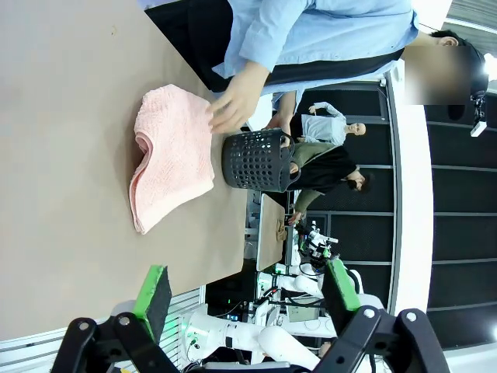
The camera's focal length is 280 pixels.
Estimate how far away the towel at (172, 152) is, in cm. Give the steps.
Actual size ≈ 27.1 cm
Edge pixels: (172, 85), (172, 210)
Apparent size = 210 − 85 = 125 px
Distance = focal length × actual size / apparent size = 280 × 27.1 / 125 = 60.7 cm
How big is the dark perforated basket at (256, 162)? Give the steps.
Actual size ≈ 25.1 cm
Edge pixels: (222, 167), (292, 158)
Apparent size = √((292 − 222)² + (167 − 158)²) = 71 px
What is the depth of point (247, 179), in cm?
93.9
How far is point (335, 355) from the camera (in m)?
0.09
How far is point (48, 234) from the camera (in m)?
0.31
